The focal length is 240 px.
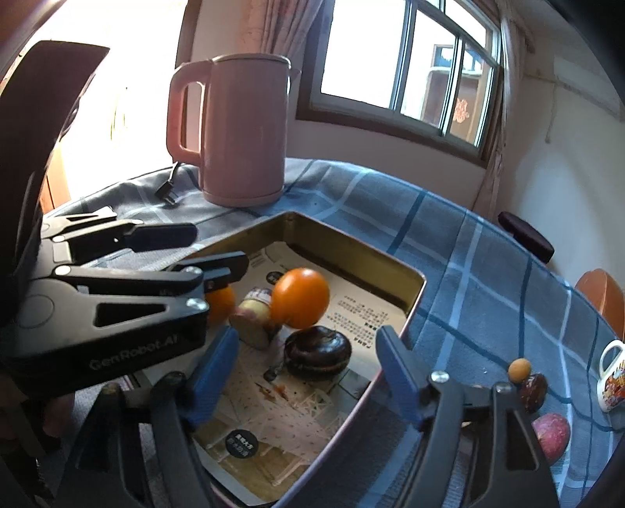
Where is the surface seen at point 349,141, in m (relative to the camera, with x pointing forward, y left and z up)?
(1.113, -0.230, 0.660)

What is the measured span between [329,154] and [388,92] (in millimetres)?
605

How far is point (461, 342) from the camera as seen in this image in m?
0.185

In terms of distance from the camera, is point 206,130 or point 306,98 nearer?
point 206,130

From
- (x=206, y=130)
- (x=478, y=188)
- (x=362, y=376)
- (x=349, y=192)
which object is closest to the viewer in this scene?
(x=362, y=376)

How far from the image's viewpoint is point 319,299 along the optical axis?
0.141 metres

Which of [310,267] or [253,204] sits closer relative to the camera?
[310,267]

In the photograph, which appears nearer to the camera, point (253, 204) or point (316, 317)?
point (316, 317)

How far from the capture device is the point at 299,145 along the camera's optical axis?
1.042 meters

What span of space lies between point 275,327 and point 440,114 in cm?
193.0

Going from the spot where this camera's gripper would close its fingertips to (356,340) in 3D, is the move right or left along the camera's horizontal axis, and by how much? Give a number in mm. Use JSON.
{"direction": "right", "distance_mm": 39}

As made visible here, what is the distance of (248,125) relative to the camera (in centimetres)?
27.7

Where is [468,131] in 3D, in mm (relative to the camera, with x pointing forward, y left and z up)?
(1490, -1444, 1203)

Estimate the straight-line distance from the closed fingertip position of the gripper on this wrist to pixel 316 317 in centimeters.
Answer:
1.9

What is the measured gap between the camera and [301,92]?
0.868m

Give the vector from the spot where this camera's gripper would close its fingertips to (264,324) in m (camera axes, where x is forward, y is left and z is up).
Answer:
(0.016, 0.026, 0.001)

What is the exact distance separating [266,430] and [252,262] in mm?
154

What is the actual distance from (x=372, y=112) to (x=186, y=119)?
97.4cm

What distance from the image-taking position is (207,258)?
0.387 ft

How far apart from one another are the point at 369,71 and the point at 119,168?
4.569 feet

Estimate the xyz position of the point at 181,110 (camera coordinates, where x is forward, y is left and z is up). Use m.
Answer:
(0.261, 0.182, 0.232)

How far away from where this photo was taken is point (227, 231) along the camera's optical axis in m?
0.277

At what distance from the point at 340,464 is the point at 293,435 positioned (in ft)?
0.111

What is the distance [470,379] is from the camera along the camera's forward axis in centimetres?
15.2

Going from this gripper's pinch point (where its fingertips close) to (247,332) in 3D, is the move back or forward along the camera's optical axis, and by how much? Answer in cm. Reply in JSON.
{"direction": "forward", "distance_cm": 2.3}

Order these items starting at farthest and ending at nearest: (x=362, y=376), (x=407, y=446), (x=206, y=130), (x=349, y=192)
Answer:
(x=349, y=192) > (x=206, y=130) > (x=362, y=376) > (x=407, y=446)

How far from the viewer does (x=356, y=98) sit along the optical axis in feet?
3.502
